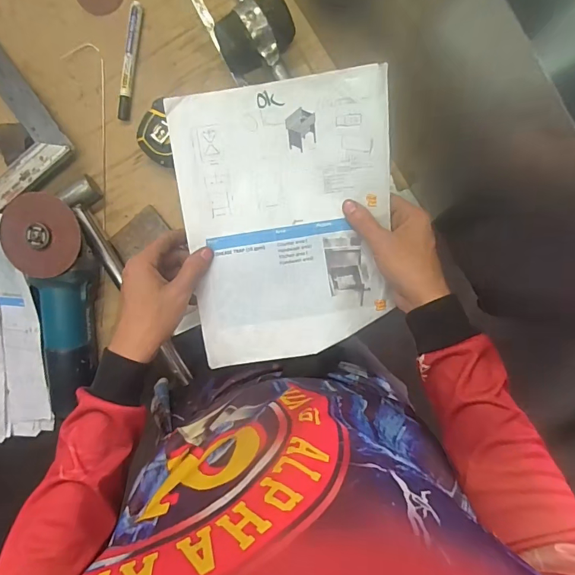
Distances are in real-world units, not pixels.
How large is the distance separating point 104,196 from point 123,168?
0.152 feet

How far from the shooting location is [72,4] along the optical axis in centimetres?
51.4

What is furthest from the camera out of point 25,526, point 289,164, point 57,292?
point 57,292

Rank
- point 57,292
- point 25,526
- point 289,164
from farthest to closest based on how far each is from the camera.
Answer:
point 57,292, point 289,164, point 25,526

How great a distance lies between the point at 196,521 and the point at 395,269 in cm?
28.9

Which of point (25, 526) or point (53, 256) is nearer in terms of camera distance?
point (25, 526)

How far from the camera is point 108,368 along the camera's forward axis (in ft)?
1.20

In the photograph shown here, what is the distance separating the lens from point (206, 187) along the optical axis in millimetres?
420

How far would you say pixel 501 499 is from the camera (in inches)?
13.72

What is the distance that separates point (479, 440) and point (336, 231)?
0.775ft

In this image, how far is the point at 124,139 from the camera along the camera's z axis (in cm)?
53.9

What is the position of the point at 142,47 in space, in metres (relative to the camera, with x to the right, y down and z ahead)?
(-0.188, -0.309, 0.522)

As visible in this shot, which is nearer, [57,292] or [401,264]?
[401,264]

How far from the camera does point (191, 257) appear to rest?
0.41 metres

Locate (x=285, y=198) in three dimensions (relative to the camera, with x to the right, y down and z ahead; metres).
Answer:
(-0.003, -0.093, 0.434)

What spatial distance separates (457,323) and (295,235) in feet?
0.59

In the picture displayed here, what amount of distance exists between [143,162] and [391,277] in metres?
0.35

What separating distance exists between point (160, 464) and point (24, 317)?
0.31 m

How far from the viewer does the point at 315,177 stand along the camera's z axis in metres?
0.43

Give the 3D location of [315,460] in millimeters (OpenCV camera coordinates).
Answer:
(17, 107, 255)

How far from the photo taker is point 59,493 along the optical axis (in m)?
0.32

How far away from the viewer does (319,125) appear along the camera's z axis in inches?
16.43
